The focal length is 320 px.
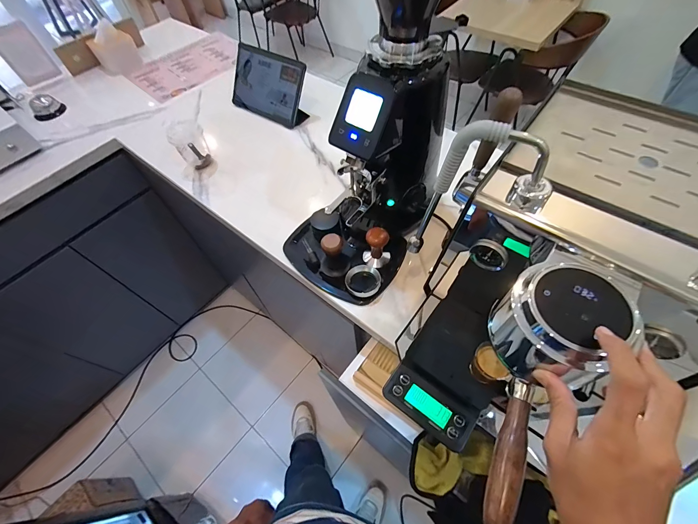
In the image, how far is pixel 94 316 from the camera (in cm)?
118.9

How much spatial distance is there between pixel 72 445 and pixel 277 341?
3.092 ft

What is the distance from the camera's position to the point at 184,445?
1.343 metres

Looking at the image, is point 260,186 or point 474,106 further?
point 474,106

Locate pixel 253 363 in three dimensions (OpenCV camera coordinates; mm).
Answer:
(-457, 481, 1503)

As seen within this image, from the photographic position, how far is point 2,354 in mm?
989

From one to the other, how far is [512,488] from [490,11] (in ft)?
7.380

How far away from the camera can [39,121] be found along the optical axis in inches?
38.00

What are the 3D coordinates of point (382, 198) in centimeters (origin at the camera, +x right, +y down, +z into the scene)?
(6.7, -12.5, 62.1)

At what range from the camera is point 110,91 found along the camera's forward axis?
109.1 cm

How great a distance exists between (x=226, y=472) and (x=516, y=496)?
1.338 metres

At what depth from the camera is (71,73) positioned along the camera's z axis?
112.4cm

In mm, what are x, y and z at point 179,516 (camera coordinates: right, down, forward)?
(-642, 963, 1196)

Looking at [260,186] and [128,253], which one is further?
[128,253]

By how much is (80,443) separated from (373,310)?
1578 mm

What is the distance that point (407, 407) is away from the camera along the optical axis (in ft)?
1.492

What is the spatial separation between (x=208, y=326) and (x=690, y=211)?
1.693m

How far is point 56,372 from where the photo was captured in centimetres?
116.8

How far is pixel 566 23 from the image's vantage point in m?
1.574

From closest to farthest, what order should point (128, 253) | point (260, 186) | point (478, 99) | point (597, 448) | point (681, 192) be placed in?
point (597, 448) < point (681, 192) < point (260, 186) < point (128, 253) < point (478, 99)

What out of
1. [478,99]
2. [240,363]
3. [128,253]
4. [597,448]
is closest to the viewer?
[597,448]

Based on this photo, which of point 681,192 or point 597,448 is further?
point 681,192

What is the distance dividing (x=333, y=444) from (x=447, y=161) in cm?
131.3
